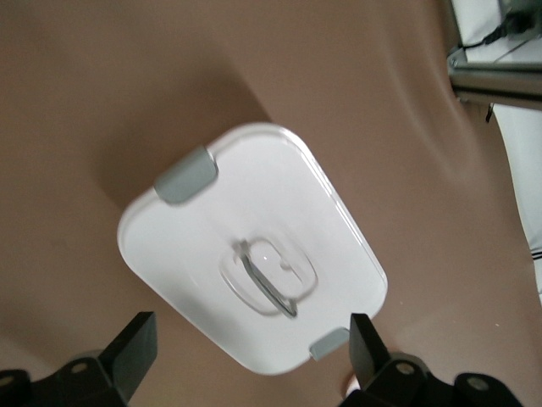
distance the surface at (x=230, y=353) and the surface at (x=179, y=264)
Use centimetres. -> 15.6
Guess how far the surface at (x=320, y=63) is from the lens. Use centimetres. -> 45.9
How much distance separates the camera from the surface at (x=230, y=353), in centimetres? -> 43.8
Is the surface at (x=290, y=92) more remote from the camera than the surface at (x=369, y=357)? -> yes
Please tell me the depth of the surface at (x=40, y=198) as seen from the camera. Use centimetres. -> 45.8
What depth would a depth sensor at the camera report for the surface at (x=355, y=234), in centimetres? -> 39.5
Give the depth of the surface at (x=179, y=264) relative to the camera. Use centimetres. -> 36.8
